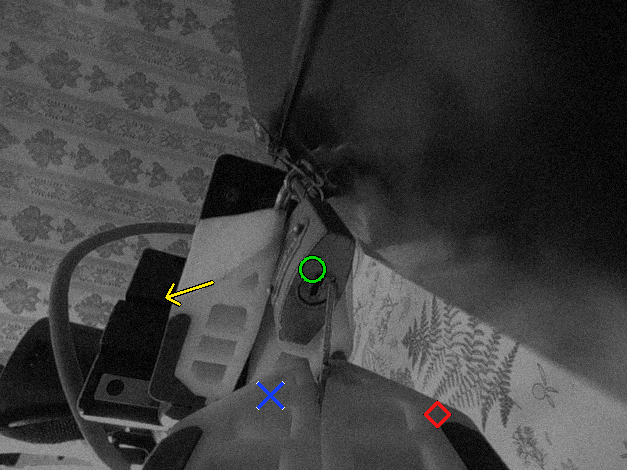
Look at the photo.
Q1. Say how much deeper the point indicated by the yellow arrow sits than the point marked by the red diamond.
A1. 92 mm

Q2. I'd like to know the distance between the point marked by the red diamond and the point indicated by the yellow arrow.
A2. 124 mm

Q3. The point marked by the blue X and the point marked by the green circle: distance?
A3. 28 mm

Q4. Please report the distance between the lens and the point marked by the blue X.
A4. 74 mm

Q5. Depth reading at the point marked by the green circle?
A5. 87 mm

